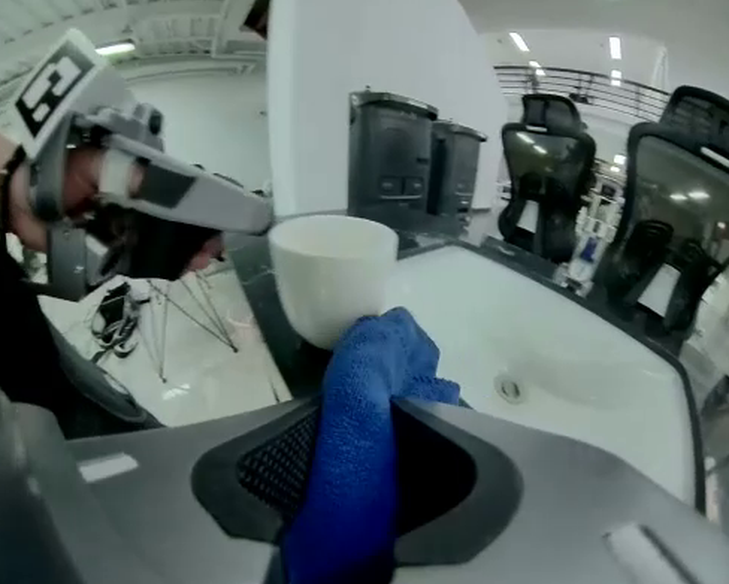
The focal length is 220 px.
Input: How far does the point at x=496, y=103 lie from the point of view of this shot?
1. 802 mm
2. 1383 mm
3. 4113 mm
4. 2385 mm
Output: 4
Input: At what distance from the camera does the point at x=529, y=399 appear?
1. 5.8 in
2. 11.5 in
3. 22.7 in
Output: 2
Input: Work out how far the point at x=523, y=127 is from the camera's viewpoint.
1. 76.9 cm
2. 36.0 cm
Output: 1
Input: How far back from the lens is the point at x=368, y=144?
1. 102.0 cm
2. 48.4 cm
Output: 1
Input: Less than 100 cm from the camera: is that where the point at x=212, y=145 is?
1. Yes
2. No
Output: 2
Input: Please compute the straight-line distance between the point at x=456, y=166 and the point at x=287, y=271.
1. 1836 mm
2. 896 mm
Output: 1
